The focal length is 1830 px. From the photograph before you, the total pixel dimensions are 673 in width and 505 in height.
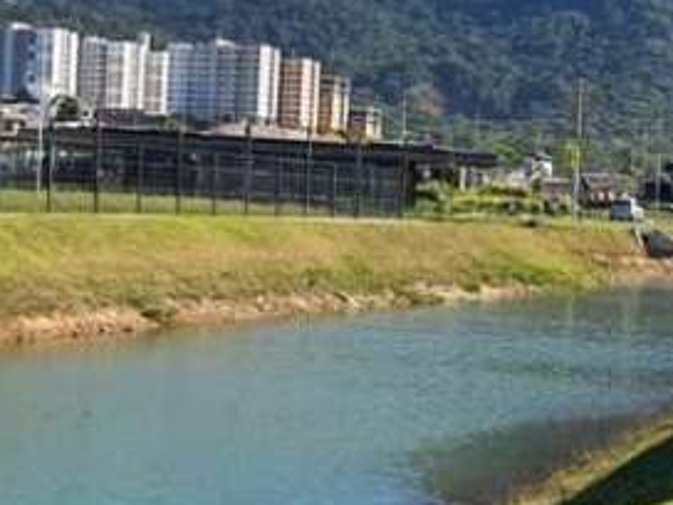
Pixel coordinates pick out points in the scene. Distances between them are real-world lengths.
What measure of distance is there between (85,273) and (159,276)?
386cm

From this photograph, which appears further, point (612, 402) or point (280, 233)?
point (280, 233)

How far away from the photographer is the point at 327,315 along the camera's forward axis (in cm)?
5771

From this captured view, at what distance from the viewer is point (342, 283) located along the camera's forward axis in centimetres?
6317

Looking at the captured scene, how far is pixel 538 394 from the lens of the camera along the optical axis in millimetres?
37633

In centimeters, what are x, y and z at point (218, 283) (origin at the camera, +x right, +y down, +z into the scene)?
(-355, 94, 5548)

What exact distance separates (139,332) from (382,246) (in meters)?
24.7

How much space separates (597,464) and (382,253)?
44.4 metres

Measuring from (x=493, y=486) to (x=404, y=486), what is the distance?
4.47 feet

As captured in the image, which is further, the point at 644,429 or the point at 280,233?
the point at 280,233

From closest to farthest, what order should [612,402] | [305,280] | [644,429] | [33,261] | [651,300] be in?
1. [644,429]
2. [612,402]
3. [33,261]
4. [305,280]
5. [651,300]

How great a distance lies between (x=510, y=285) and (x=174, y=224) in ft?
63.2

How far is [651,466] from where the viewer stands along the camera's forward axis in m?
23.0

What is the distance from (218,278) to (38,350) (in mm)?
14896

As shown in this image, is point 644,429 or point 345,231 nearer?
point 644,429

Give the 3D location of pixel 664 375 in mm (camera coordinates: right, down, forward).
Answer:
(7688, 2872, 43075)

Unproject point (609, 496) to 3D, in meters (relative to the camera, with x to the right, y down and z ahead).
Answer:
(3.08, 2.74, 20.69)

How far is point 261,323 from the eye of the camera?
53210 millimetres

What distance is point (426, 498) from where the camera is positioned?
965 inches

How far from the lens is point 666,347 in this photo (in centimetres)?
5098

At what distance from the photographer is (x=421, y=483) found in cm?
2568

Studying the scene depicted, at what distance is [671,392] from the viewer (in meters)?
39.1

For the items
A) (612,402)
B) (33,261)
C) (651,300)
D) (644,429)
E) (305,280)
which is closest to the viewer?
(644,429)
